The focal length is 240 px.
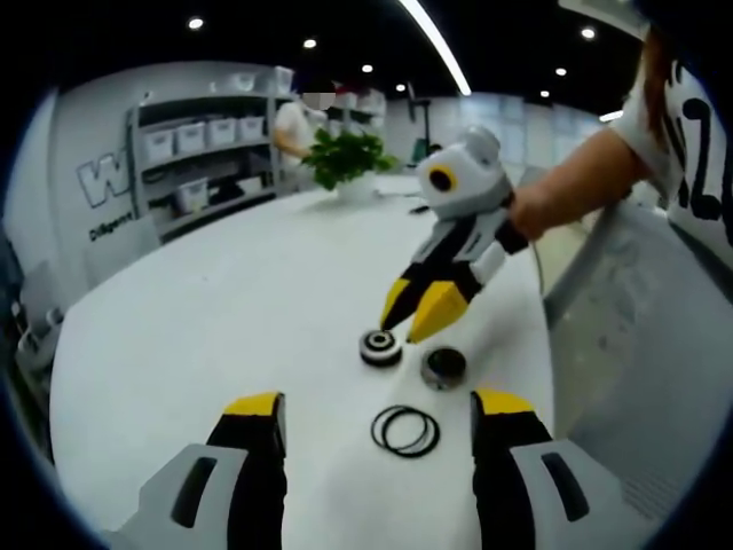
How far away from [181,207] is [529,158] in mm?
5626

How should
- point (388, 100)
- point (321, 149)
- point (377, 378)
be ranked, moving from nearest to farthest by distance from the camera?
point (377, 378)
point (321, 149)
point (388, 100)

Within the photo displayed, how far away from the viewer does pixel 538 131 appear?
3.327m

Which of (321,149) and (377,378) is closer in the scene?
(377,378)

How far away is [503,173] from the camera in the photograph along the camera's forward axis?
183 mm

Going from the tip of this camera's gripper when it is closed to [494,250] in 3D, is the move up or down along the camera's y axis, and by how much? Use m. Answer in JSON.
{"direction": "up", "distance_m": 0.083}

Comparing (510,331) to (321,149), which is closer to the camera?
(510,331)

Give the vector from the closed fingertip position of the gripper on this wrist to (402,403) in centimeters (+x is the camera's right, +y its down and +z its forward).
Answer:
(2.1, 4.5, 7.3)

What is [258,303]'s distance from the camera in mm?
337

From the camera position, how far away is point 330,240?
1.827 feet

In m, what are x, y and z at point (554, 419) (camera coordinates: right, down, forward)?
(0.162, 0.123, 0.146)

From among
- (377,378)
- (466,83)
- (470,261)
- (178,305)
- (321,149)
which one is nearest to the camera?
(470,261)

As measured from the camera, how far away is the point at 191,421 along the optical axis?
0.511ft

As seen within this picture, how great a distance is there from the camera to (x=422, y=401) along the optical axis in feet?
0.621

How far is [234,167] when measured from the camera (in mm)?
2244

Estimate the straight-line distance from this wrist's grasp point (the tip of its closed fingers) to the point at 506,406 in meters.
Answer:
0.063

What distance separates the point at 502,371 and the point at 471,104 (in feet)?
18.399

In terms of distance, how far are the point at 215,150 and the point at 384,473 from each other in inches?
93.63

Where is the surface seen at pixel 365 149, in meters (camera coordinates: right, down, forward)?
(-0.028, -0.466, 0.764)

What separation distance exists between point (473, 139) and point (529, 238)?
0.125 meters

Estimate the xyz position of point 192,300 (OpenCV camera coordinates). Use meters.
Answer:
(-0.324, 0.033, 0.348)

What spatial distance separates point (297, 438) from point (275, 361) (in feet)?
0.315

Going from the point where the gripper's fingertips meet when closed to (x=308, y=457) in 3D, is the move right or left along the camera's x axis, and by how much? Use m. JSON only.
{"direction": "left", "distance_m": 0.053}

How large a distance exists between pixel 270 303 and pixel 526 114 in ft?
18.316

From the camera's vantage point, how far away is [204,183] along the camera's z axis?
1.741 meters

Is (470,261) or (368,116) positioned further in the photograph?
(368,116)

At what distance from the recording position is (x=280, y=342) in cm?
26.2
